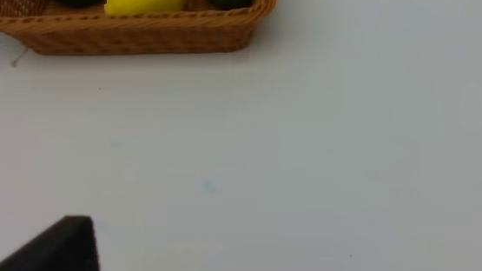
Question: Distance of the orange basket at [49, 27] from the gripper fingertips? I need it in millimetres.
Answer: 449

